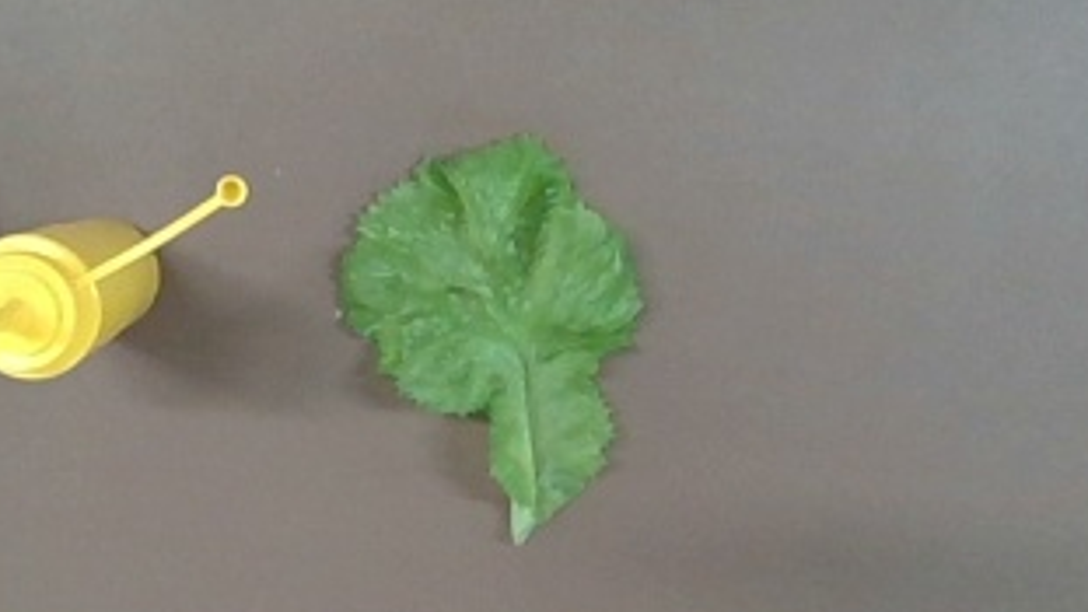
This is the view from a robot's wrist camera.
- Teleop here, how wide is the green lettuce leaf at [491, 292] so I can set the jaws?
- 11.1 cm
